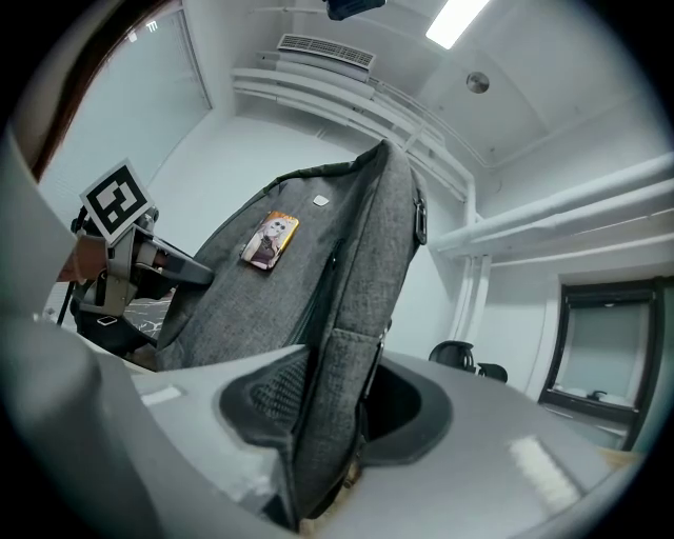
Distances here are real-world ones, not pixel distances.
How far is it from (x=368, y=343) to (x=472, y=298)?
1.729 meters

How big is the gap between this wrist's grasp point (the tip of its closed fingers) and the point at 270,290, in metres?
0.073

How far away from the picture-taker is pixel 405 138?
1.250 m

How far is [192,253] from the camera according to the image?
1.083m

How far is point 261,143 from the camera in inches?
50.75

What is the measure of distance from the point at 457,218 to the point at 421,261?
37.40 inches

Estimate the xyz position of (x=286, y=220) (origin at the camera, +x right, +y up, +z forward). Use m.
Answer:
(-0.056, 0.052, 0.168)

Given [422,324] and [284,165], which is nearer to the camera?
[284,165]

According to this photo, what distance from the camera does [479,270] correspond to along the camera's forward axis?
126.2 cm

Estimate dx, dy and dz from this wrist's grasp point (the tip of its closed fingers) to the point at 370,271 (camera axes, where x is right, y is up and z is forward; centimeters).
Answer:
(2.7, 5.1, -1.1)

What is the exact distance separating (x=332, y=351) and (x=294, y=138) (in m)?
1.958

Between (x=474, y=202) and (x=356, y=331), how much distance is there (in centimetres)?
185.7

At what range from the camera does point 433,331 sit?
155.8cm

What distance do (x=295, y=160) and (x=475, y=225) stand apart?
5.694 feet

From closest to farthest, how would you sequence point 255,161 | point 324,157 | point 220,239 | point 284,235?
1. point 284,235
2. point 220,239
3. point 255,161
4. point 324,157

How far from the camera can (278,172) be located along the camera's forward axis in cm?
130.8

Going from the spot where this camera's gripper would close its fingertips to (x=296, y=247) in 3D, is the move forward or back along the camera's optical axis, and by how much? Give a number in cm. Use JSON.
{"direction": "forward", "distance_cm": 4.8}

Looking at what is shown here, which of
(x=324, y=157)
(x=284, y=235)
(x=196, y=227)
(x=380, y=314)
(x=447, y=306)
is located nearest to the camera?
(x=380, y=314)

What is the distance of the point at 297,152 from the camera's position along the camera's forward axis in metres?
1.366

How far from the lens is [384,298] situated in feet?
0.303

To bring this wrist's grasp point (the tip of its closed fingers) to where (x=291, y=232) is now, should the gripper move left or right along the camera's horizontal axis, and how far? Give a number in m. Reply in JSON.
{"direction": "left", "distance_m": 0.041}

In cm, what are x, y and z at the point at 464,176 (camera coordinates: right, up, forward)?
(135.6, 97.0, 128.5)

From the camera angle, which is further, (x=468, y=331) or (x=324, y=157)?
(x=324, y=157)

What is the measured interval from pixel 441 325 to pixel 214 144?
3.232 metres

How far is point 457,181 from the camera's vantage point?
141.3cm

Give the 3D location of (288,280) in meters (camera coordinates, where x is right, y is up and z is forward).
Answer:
(-0.046, -0.012, 0.142)

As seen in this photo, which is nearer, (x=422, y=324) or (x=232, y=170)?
(x=232, y=170)
